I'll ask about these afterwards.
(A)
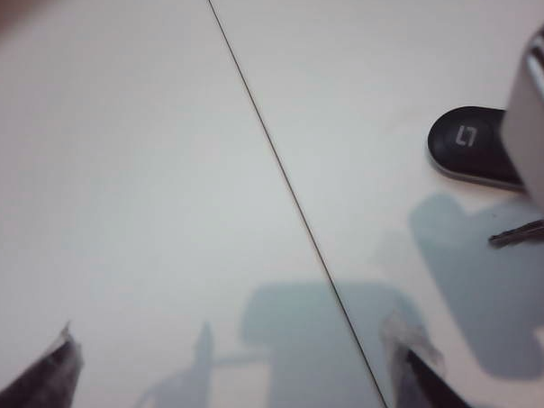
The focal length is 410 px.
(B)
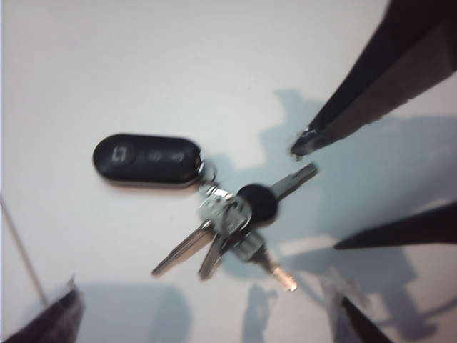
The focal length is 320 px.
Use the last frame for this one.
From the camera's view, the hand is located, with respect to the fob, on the right.
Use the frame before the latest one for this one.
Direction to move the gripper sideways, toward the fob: right.
